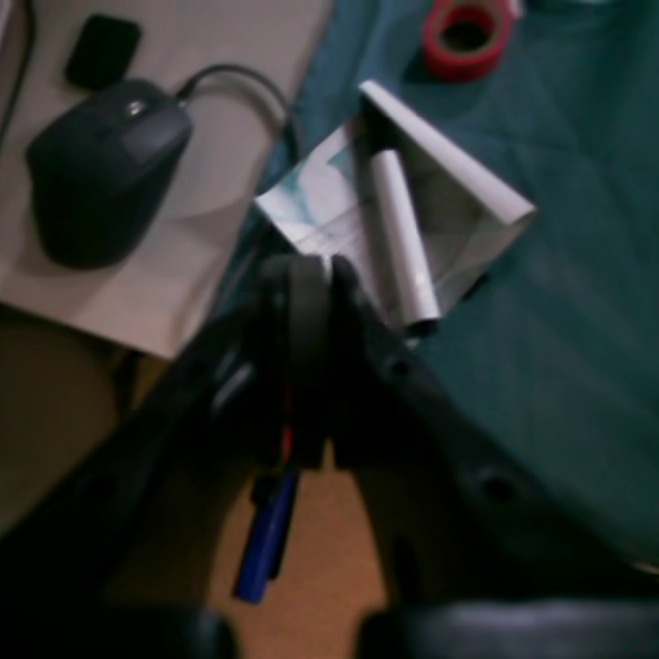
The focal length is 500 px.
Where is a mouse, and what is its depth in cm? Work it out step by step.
Location: (105, 152)
Edge pixels: (52, 259), (142, 81)
Size in pixels = √((142 − 52)² + (259 − 81)²) = 199 px
Actual size ≈ 11.7 cm
Distance from the camera = focal length × actual size ÷ size in pixels = 500 × 11.7 ÷ 199 = 29.4 cm
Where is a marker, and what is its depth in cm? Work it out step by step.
Location: (398, 216)
Edge pixels: (375, 107), (425, 334)
Size in pixels = √((425 − 375)² + (334 − 107)²) = 232 px
Actual size ≈ 13.1 cm
Distance from the camera = focal length × actual size ÷ size in pixels = 500 × 13.1 ÷ 232 = 28.2 cm
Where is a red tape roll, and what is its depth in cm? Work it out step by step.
Location: (471, 35)
Edge pixels: (423, 41), (508, 41)
Size in pixels = 508 − 423 = 85 px
Actual size ≈ 4.6 cm
Distance from the camera = focal length × actual size ÷ size in pixels = 500 × 4.6 ÷ 85 = 27.1 cm
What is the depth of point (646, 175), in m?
0.257
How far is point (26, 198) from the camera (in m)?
0.325
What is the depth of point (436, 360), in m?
0.258
